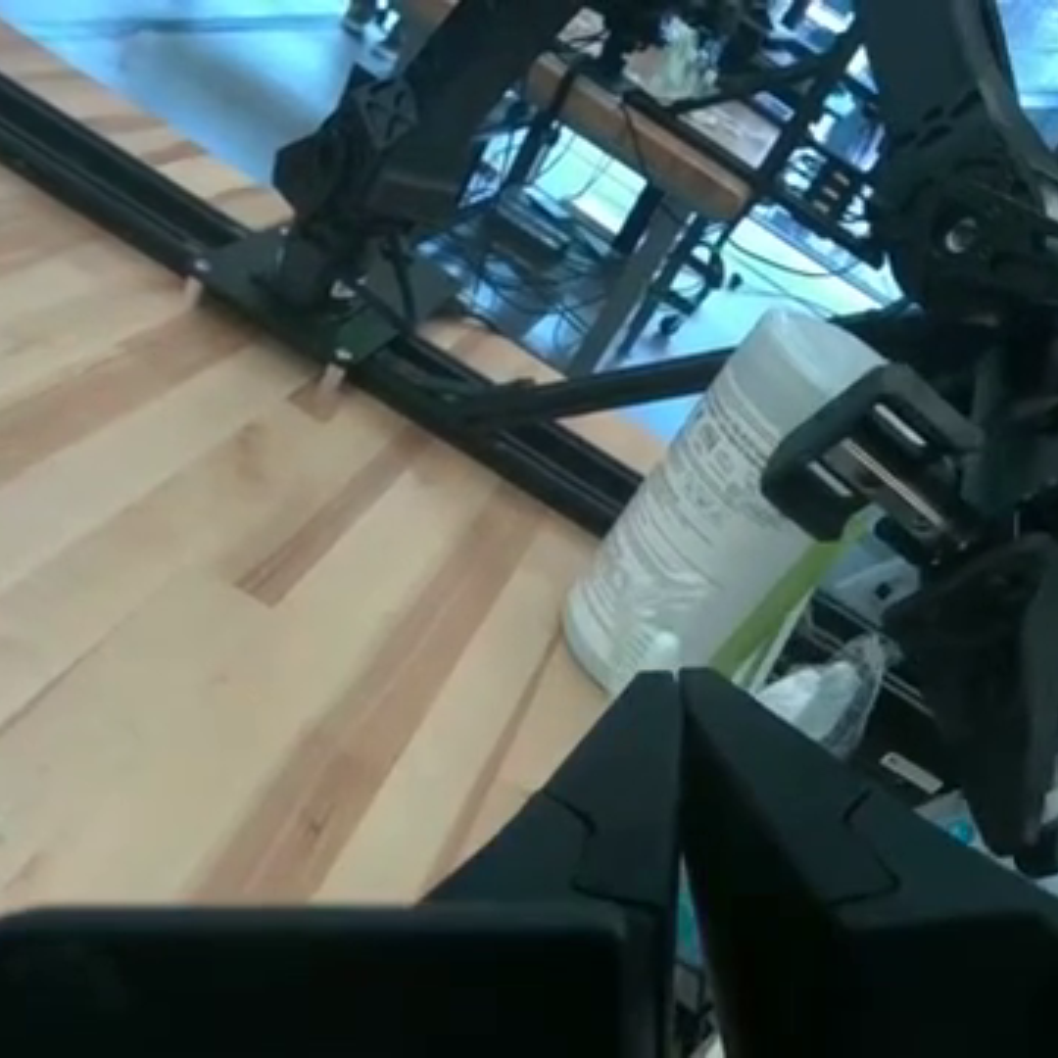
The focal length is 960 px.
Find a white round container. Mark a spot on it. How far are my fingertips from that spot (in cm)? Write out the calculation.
Where the fingertips would meet: at (685, 704), depth: about 11.0 cm
White round container: at (724, 515), depth: about 46.8 cm
Forward = object depth - fingertip depth = 46.8 - 11.0 = 35.8 cm
Right of the fingertips: about 5.3 cm
Down from the fingertips: about -3.0 cm
Total distance = sqrt(forward^2 + right^2 + down^2) = sqrt(35.8^2 + 5.3^2 + (-3.0)^2) = 36.3 cm
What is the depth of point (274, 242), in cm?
67.1
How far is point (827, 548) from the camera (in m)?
0.473
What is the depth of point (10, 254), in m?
0.561
